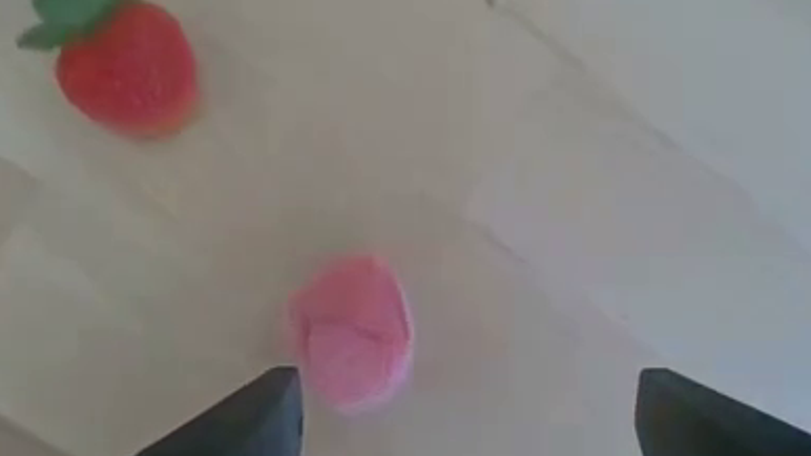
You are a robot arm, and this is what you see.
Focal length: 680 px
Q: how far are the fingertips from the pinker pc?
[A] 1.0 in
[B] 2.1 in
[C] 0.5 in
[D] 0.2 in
B
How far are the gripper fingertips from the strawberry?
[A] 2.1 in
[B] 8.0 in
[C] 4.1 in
C
